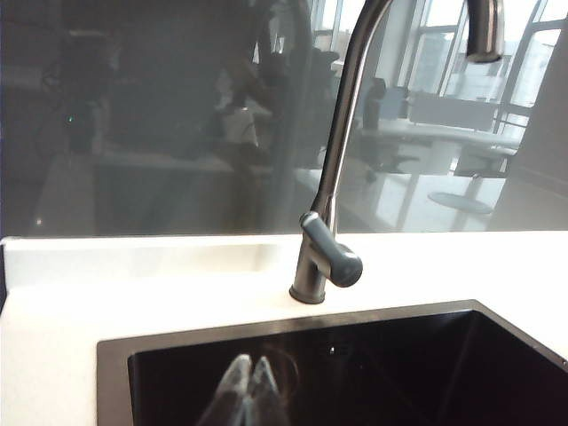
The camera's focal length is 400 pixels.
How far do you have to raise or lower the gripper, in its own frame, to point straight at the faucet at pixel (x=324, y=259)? Down by 0.178 m.
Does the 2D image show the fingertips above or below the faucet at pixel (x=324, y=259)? Below.
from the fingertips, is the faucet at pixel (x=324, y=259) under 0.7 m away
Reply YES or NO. YES.
